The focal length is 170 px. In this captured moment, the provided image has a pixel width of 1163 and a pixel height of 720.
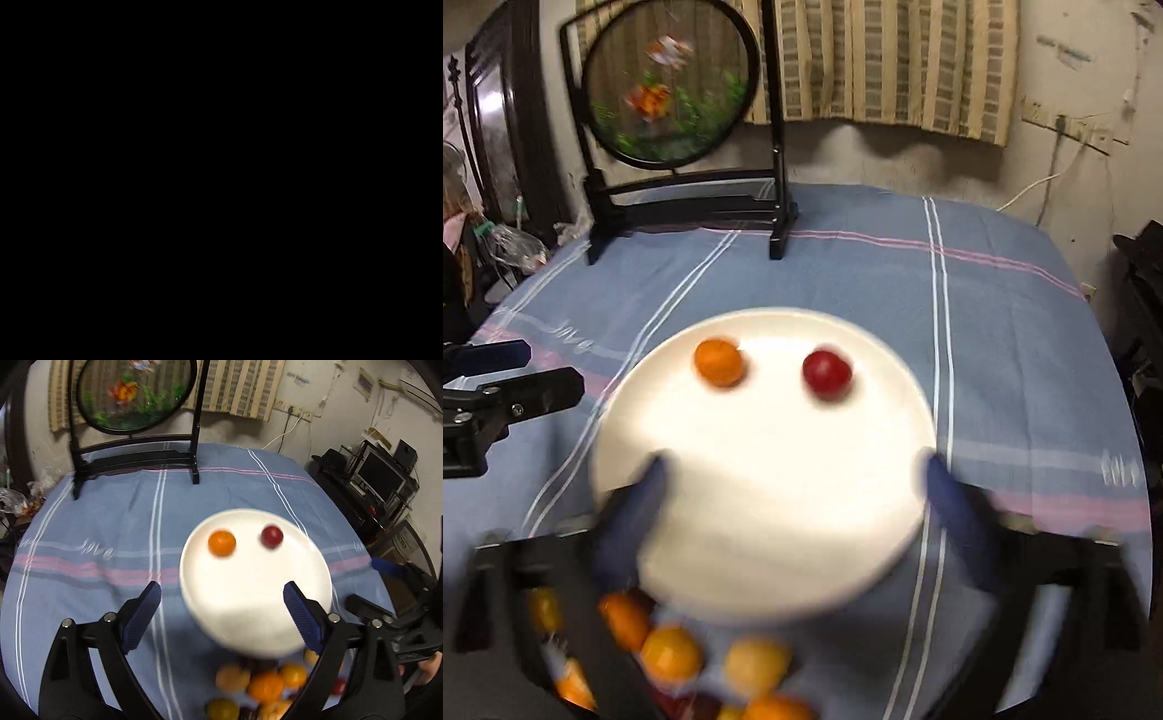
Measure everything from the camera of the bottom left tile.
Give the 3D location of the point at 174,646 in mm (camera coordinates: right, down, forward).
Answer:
(-60, 143, 181)

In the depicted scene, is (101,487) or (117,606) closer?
(117,606)

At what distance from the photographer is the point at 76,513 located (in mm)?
281

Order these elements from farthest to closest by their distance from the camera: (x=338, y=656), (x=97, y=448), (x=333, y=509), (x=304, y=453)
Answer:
(x=304, y=453)
(x=333, y=509)
(x=97, y=448)
(x=338, y=656)

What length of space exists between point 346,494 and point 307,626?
1.180 m

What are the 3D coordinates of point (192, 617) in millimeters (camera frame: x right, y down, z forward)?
(-38, 111, 211)

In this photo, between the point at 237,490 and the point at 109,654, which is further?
the point at 237,490

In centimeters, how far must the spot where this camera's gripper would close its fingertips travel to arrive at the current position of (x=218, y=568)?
13.5

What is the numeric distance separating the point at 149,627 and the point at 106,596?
7.8 cm

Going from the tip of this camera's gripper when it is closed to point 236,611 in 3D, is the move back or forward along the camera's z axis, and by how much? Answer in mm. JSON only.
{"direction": "forward", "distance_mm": 93}

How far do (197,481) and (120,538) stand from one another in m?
0.240

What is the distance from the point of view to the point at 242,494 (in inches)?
15.93

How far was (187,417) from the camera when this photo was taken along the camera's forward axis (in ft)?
2.728

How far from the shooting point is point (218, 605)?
0.739 ft

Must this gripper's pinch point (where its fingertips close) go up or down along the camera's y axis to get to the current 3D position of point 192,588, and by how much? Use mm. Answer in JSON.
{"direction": "down", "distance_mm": 36}

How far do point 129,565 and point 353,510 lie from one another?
1130 mm

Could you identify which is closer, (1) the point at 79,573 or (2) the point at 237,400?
(1) the point at 79,573

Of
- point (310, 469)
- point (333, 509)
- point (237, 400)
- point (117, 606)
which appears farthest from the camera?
point (310, 469)

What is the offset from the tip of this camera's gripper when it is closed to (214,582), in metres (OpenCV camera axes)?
(-0.009, 0.035, 0.117)

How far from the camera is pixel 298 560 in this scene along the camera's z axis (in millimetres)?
298

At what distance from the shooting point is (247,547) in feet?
0.989

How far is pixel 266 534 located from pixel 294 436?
44.36 inches

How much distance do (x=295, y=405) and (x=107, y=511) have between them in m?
1.245

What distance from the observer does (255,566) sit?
280 millimetres

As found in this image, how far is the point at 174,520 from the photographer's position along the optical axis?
322mm

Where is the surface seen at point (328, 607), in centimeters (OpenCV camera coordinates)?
(16.9, 11.4, 21.3)

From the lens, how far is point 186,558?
9.35 inches
